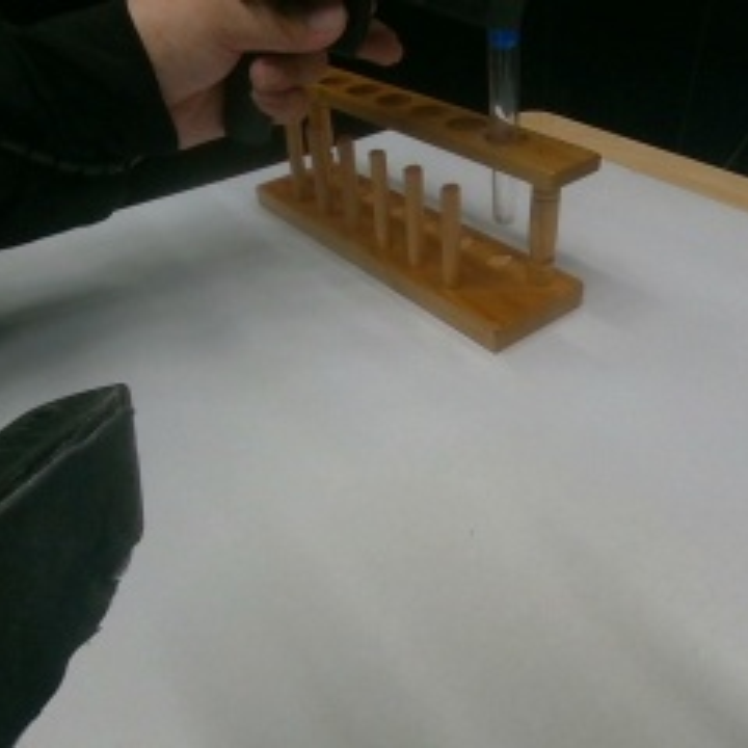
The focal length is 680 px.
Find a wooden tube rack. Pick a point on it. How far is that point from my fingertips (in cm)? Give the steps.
Where the fingertips would meet: pixel (450, 425), depth ≈ 11.2 cm
Wooden tube rack: pixel (493, 288), depth ≈ 36.3 cm
Ahead = object depth - fingertip depth = 36.3 - 11.2 = 25.1 cm
Right of the fingertips ≈ 4.3 cm
Down from the fingertips ≈ -5.5 cm
Distance = √(ahead² + right² + down²) = √(25.1² + 4.3² + (-5.5)²) = 26.1 cm
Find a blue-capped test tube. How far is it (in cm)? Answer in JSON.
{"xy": [503, 38], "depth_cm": 30.6}
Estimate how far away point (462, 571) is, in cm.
24.3
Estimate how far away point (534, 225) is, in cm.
34.3
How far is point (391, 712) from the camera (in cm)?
20.5
